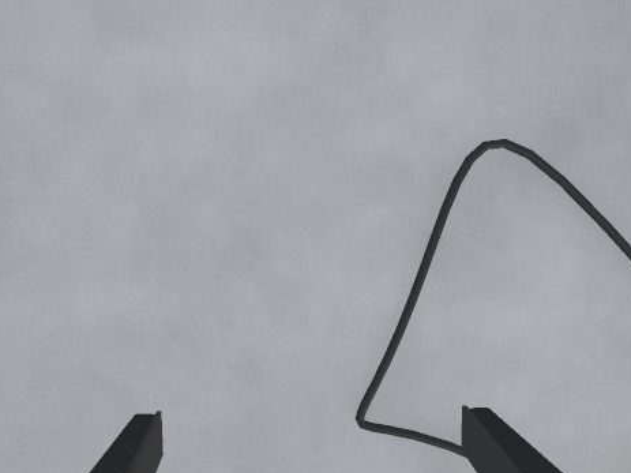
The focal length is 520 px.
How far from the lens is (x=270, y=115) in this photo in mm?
194

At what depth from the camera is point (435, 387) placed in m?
0.217

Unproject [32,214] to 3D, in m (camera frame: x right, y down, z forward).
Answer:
(-0.106, -0.008, 0.188)

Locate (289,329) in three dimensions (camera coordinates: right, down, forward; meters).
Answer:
(-0.010, 0.036, 0.206)

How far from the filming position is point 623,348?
224 mm

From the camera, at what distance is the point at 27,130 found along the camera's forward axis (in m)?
0.184

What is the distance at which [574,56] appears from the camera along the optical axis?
0.673 feet

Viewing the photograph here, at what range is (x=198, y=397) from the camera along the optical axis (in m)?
0.206

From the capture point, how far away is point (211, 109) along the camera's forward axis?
191mm

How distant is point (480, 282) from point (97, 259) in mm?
149

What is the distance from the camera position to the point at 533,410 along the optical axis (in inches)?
8.80

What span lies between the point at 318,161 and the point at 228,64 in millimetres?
49

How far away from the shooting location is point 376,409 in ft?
0.706

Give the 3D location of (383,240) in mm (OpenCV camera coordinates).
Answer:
(26, 2, 206)
